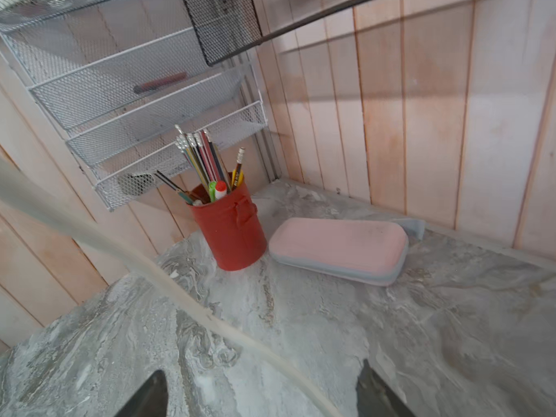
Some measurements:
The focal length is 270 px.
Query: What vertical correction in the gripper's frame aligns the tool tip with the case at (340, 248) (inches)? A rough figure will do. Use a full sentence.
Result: For the arm to point straight at the case at (340, 248), its up/down shift in the tool frame is 3 in down.
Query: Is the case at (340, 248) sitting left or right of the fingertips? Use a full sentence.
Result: With respect to the fingers, the case at (340, 248) is located on the right.
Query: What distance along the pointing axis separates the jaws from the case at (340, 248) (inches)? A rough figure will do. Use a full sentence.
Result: The approach-axis offset between the TCP and the case at (340, 248) is 9 in.
